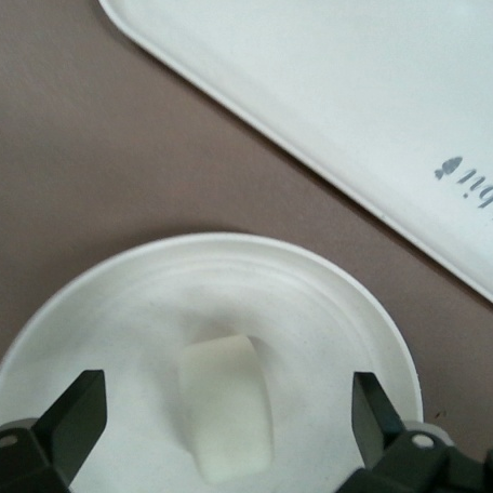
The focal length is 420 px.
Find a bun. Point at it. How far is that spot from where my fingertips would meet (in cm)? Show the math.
Where the fingertips would meet: at (228, 396), depth ≈ 16.4 cm
Bun: at (225, 422), depth ≈ 16.9 cm
Ahead = object depth − fingertip depth = 16.9 − 16.4 = 0.5 cm
Right of the fingertips ≈ -0.2 cm
Down from the fingertips ≈ 1.2 cm
Straight-line distance = √(ahead² + right² + down²) = √(0.5² + (-0.2)² + 1.2²) = 1.3 cm
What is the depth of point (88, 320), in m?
0.19
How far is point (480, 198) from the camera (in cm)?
22.2
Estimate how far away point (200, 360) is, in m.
0.18
